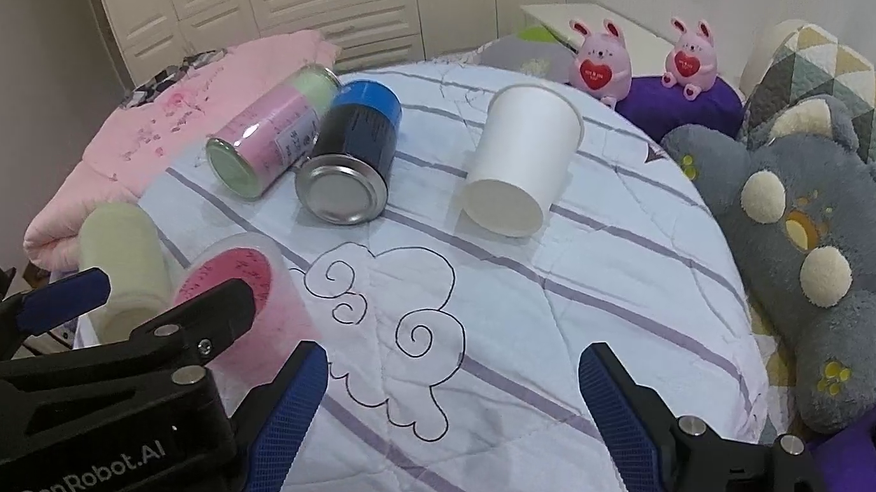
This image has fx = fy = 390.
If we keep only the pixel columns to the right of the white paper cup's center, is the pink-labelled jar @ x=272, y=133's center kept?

no

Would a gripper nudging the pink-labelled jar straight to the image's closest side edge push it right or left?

left

